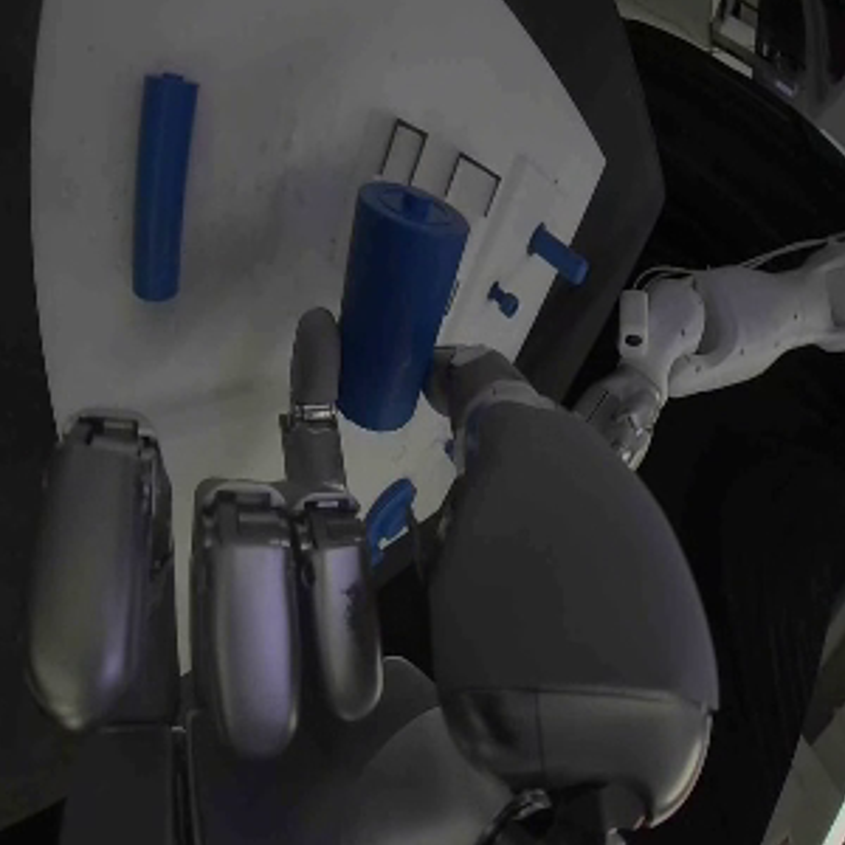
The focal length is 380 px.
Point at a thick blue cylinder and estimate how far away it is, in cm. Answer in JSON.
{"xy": [170, 105], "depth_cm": 7.1}
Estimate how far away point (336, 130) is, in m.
0.119
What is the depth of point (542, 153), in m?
0.205
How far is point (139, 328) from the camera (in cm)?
11.0
